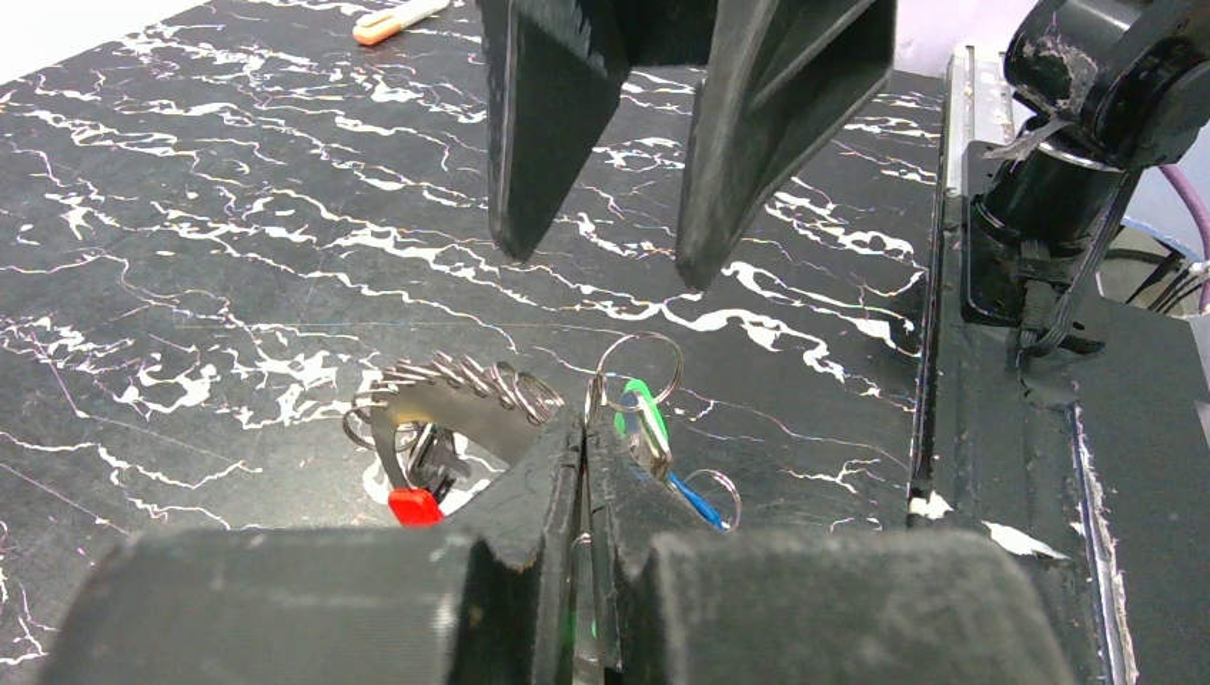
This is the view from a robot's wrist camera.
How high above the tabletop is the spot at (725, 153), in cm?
16.9
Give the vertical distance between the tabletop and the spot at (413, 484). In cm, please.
5.4
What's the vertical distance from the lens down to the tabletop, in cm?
23.0
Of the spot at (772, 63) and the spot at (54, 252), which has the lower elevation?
spot at (54, 252)
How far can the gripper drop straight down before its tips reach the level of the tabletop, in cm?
10.8
